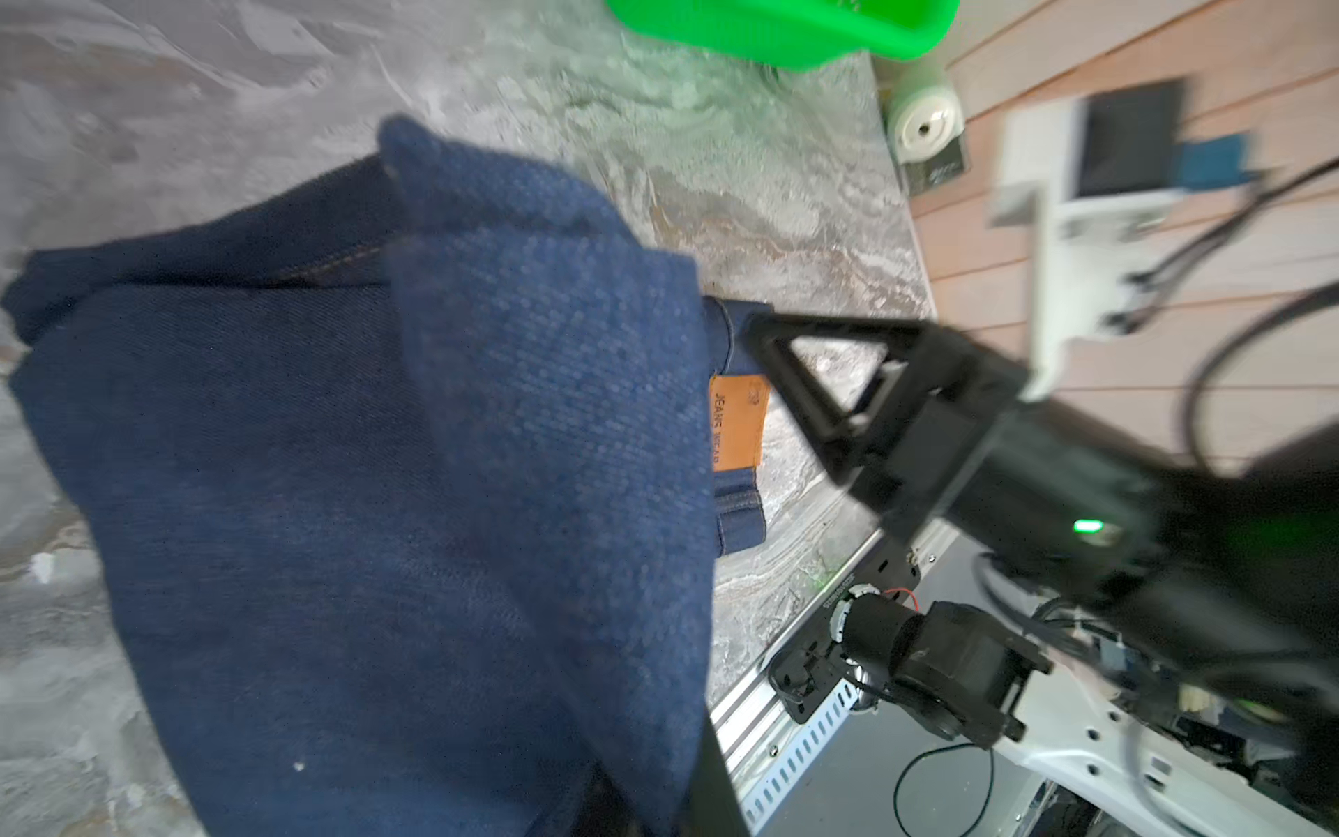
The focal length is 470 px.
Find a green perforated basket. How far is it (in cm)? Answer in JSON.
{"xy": [783, 33], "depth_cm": 30.3}
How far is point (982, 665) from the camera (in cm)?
33.5
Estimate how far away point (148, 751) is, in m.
0.23
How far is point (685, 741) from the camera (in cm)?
7.2
